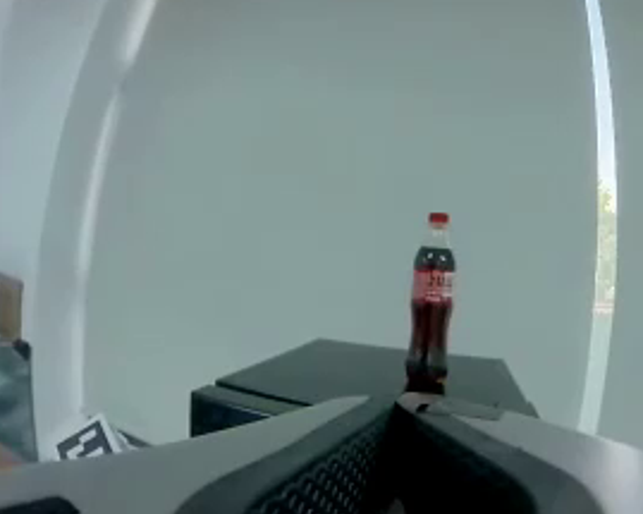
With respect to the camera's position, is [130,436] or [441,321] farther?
[130,436]

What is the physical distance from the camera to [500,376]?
1.705 ft

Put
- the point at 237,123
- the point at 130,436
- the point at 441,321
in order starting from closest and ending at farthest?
the point at 441,321 < the point at 237,123 < the point at 130,436

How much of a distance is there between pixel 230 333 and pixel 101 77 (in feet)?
3.581

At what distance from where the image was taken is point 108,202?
131.3 cm

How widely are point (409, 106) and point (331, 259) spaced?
48.6 centimetres

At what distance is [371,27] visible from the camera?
987 mm

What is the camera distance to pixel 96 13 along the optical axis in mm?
1167

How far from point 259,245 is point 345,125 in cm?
43.0

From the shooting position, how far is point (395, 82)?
0.954m

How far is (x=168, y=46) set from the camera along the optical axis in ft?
4.168

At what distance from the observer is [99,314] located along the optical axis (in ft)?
4.285

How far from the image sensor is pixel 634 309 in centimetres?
70.9

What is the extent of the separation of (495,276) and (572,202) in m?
0.286

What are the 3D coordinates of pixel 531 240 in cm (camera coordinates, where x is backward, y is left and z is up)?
(-81.7, -53.2, 3.5)

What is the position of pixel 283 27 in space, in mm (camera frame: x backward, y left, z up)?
(-1095, 157, 767)

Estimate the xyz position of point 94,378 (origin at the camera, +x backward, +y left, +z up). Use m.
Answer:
(-1.312, 0.878, -0.471)

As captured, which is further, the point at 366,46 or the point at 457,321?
the point at 366,46

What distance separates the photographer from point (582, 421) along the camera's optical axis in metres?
0.752

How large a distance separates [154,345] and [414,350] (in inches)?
39.85

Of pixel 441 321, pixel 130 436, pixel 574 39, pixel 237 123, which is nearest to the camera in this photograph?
pixel 441 321

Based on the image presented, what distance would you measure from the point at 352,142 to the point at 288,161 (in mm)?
203
